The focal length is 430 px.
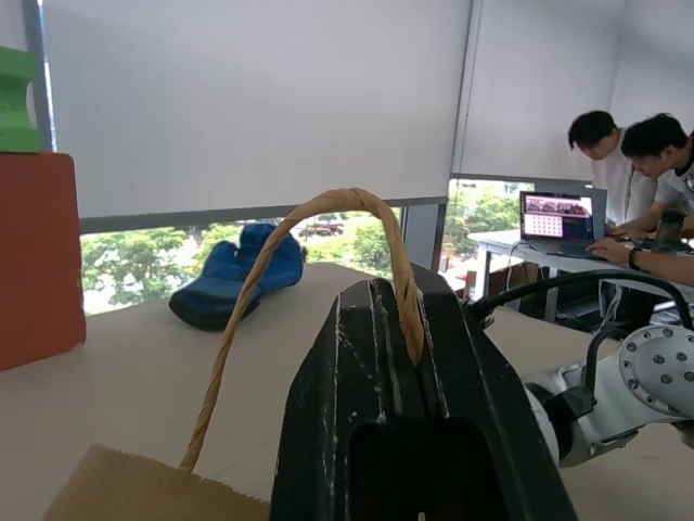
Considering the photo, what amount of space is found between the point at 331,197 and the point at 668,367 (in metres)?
0.280

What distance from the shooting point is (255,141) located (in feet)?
2.976

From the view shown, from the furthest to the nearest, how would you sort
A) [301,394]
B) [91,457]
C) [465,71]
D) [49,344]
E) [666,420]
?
[465,71] → [49,344] → [666,420] → [91,457] → [301,394]

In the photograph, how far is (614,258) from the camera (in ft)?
4.569

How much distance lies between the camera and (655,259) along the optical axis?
1.275 m

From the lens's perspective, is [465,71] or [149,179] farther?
[465,71]

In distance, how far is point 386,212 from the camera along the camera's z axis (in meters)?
0.079

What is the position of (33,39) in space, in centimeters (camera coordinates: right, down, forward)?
(-44.2, -31.5, 60.8)

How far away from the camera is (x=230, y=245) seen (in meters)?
0.776

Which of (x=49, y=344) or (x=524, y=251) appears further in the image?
(x=524, y=251)

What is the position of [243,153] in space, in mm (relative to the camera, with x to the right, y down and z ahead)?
(-215, -226, 894)

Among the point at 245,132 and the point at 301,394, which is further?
the point at 245,132

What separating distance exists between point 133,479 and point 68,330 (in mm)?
492

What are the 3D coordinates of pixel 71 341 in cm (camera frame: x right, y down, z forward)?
(-32.2, 9.1, 50.4)

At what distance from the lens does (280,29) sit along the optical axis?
0.892m

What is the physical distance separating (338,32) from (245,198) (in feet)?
1.464

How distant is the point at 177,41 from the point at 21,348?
56.6 cm

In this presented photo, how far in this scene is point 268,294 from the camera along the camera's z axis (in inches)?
29.02

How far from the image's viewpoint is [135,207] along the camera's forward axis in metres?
0.759

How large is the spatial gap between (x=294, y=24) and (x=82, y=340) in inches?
29.24

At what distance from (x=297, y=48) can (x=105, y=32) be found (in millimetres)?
387

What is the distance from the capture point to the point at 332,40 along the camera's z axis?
988 mm

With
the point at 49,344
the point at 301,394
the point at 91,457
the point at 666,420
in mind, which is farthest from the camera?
the point at 49,344
